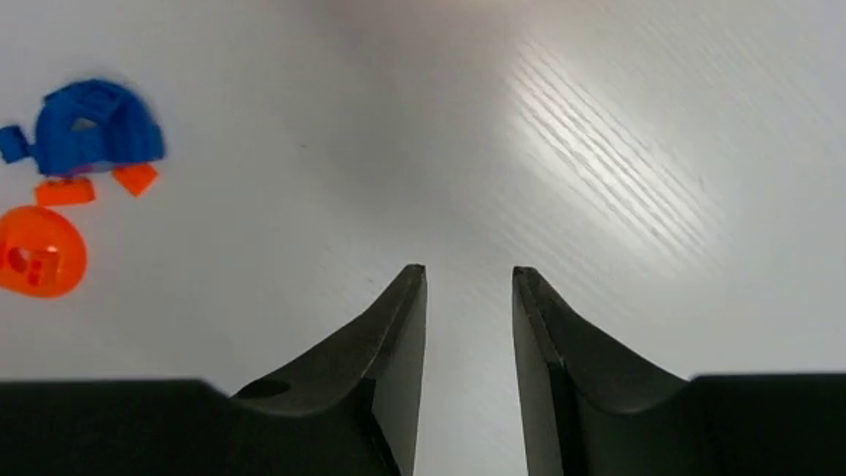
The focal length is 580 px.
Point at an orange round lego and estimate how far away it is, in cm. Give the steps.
Pixel: (44, 255)
Opposite edges: (43, 208), (43, 296)
Apparent span = 296 - 208 = 88 px
Physical span ≈ 4.4 cm
Depth = focal length * physical span / apparent span = 580 * 4.4 / 88 = 29.0 cm
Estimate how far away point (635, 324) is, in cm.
28.8
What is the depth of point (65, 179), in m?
0.272
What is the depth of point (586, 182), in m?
0.273
